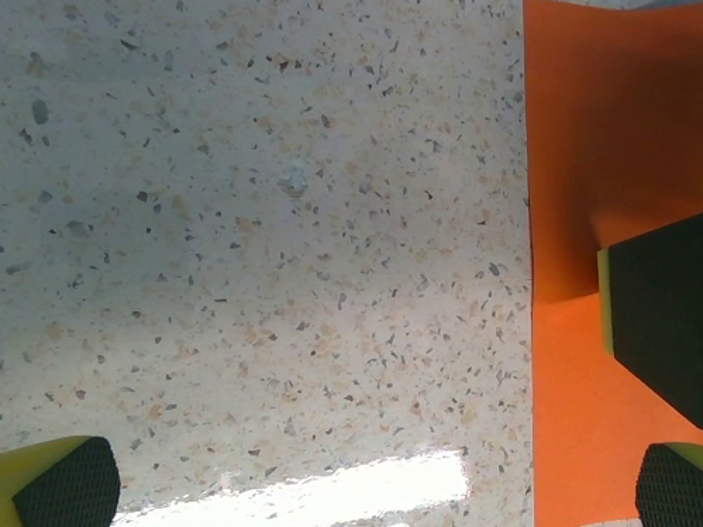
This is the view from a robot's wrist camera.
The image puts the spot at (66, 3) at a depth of 13.3 centimetres.
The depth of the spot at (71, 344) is 13.7 centimetres.
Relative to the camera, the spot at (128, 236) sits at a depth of 14.0 centimetres.
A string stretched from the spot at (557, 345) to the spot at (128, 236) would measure 14.4 centimetres.
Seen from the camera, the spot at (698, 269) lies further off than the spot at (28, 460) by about 5.4 centimetres.
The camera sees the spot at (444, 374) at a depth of 17.6 centimetres.
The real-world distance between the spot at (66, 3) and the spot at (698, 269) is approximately 16.9 centimetres.
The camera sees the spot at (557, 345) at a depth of 19.3 centimetres.
